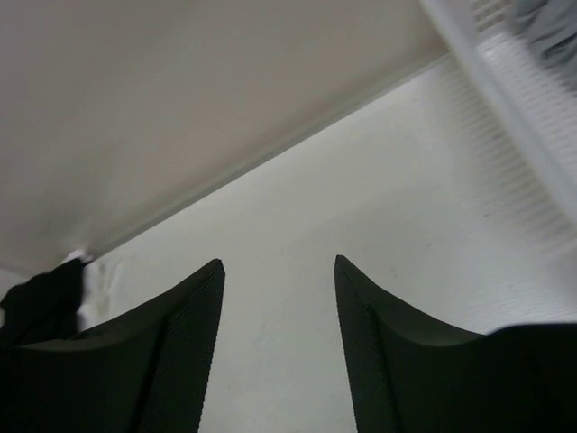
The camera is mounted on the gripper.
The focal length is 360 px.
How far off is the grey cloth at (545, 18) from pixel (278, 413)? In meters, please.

0.492 m

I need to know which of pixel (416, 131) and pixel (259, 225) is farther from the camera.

pixel (259, 225)

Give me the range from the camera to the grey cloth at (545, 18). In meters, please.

0.356 m

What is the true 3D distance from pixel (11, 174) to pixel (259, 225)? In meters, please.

0.408 m

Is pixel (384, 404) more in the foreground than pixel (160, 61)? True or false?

true

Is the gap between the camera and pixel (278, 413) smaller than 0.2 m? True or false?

false

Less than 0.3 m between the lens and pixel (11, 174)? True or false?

false

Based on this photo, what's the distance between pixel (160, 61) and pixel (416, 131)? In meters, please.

0.321 m

